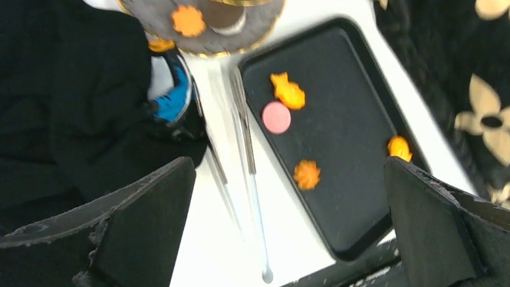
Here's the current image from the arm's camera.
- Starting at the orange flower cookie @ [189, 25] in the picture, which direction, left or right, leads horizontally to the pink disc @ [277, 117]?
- right
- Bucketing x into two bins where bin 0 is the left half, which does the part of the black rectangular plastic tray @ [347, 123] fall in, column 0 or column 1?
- column 1
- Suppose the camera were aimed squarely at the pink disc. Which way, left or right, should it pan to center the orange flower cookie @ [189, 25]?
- left
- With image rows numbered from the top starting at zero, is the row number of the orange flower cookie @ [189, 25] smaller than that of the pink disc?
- yes
